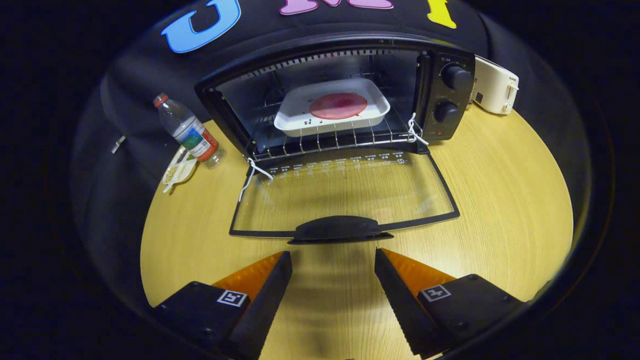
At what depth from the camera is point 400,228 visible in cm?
18.9

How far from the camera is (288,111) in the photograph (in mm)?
264

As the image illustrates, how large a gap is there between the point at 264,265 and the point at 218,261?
0.519ft

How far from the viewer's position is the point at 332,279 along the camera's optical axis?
6.87 inches

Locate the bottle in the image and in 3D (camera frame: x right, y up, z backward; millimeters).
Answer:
(189, 132), at (-246, 102, -255)

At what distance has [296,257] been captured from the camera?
19.8 cm

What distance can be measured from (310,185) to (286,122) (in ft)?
0.366

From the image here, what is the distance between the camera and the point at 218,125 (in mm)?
207

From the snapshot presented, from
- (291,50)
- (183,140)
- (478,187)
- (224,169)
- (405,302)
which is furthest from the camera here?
(224,169)

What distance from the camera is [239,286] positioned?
0.285ft

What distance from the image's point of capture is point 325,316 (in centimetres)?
14.6

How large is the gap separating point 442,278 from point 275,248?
0.637 ft

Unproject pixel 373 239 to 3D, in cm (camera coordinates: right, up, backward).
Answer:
(6.1, -8.0, -19.1)

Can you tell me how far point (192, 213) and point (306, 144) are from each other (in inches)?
10.62

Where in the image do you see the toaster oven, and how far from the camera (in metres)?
[338, 96], 0.263 metres

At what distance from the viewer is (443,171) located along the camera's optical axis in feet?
0.740

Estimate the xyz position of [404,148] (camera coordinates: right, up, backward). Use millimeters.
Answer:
(126, 55, -244)

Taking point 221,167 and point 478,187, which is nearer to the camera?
point 478,187
